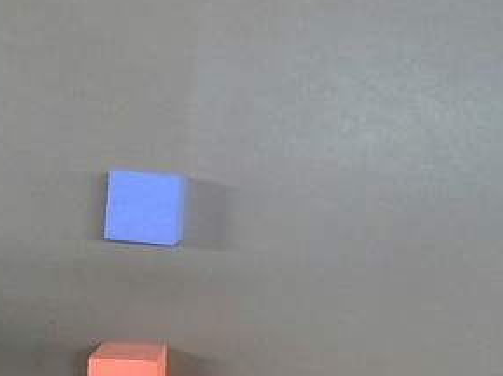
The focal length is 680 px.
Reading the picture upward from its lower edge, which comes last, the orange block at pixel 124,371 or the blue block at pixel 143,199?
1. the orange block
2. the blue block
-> 2
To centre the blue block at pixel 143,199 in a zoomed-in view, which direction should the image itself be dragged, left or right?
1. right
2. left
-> 1
